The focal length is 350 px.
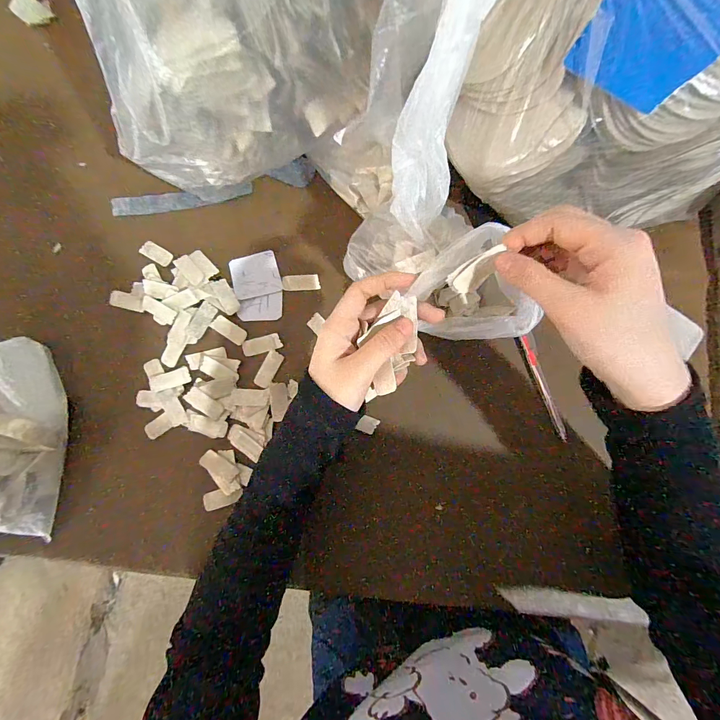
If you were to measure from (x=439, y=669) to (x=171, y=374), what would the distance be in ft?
1.189

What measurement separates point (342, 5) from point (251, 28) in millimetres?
75

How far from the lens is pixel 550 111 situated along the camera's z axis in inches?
10.39

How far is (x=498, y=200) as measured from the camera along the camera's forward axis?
13.71 inches

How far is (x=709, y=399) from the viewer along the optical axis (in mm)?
376

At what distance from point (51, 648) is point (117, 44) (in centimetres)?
141.2

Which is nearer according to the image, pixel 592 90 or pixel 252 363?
pixel 592 90

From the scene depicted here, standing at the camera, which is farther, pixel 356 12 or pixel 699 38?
pixel 356 12

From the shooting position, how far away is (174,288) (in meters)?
0.384

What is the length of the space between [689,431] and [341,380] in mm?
388

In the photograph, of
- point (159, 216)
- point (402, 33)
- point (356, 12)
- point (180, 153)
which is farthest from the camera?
point (159, 216)

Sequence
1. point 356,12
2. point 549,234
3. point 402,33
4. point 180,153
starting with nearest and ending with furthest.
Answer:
point 549,234 < point 402,33 < point 356,12 < point 180,153

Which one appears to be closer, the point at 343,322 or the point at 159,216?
the point at 343,322

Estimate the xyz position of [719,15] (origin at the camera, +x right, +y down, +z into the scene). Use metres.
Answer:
(0.223, -0.215, 0.226)

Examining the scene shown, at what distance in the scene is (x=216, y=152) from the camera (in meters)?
0.347

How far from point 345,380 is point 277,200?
267 millimetres

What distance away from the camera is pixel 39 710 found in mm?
940

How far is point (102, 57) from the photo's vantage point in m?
0.272

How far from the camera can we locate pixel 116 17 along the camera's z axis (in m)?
0.263

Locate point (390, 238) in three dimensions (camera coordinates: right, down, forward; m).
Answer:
(0.029, -0.121, 0.351)

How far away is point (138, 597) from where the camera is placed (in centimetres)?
103.9

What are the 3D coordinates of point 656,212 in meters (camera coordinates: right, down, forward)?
(0.280, -0.140, 0.343)

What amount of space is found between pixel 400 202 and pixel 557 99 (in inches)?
5.07
